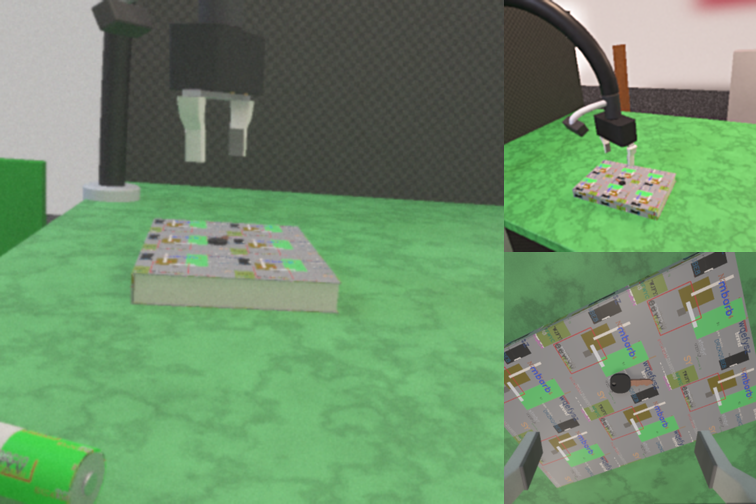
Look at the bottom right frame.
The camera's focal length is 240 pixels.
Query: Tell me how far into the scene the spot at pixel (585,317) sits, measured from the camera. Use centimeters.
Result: About 19.0 centimeters
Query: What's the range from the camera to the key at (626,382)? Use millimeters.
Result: About 215 millimeters
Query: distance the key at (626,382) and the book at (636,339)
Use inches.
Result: About 1.6 inches
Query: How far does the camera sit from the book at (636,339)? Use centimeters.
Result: About 20.1 centimeters
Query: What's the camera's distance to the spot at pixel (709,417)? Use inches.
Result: About 9.5 inches
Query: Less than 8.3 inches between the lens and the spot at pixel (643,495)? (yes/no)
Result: No
